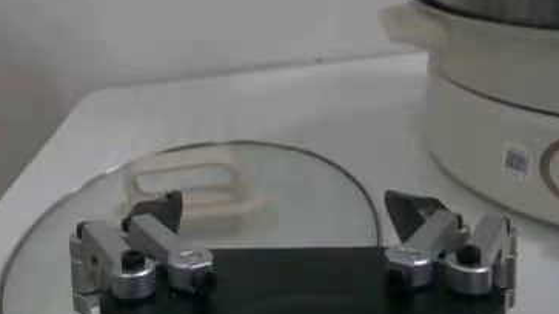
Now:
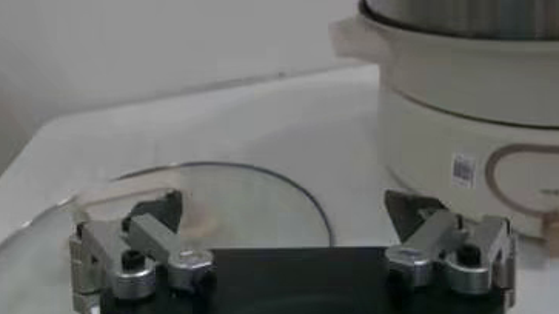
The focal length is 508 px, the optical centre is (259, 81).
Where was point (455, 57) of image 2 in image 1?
[517, 46]
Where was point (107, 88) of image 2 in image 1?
[146, 65]
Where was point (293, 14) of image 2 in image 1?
[335, 0]
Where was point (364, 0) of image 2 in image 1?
out of view
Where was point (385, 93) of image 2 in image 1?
[435, 80]
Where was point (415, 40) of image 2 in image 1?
[475, 28]
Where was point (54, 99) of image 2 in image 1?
[94, 73]
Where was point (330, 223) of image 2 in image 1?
[375, 207]
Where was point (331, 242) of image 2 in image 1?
[376, 225]
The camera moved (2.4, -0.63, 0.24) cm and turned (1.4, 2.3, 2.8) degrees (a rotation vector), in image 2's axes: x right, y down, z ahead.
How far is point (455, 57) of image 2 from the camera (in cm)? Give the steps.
In image 1: (517, 46)
Lens distortion: small
Without the rotation = (517, 46) rotated by (-1.4, -2.3, -2.8) degrees = (490, 47)
Disparity in x = 490 − 455 = 35 px
Pixels from centre = 490 − 259 = 231 px
Depth = (focal length × move right − pixels from centre × move ahead) ÷ disparity = (508 × 2.4 − 231 × 0.24) ÷ 35 = (1219.2 − 55.44) ÷ 35 = 1163.76 ÷ 35 = 33.3 cm
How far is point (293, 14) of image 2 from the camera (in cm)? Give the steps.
In image 1: (335, 0)
Lens distortion: small
Without the rotation = (335, 0) rotated by (-1.4, -2.3, -2.8) degrees = (310, 10)
Disparity in x = 310 − 293 = 17 px
Pixels from centre = 310 − 259 = 51 px
Depth = (focal length × move right − pixels from centre × move ahead) ÷ disparity = (508 × 2.4 − 51 × 0.24) ÷ 17 = (1219.2 − 12.24) ÷ 17 = 1206.96 ÷ 17 = 71.0 cm
